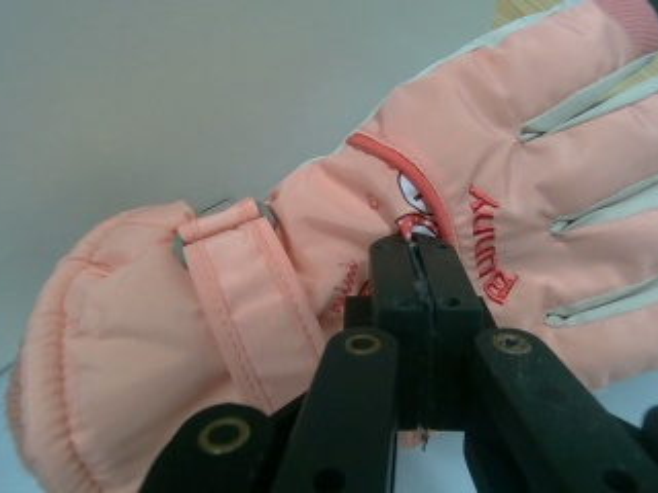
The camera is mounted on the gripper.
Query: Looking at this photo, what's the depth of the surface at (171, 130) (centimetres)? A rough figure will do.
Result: I'd say 16 cm.
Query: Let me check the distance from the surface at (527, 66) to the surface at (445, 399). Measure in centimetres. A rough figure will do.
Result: That's roughly 9 cm.
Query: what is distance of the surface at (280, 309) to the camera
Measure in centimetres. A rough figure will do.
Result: Roughly 10 cm from the viewpoint.
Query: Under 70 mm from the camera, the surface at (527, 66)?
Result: No
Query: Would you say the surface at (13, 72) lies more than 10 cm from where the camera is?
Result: Yes
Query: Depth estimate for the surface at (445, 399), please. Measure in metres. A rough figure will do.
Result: Looks like 0.08 m.
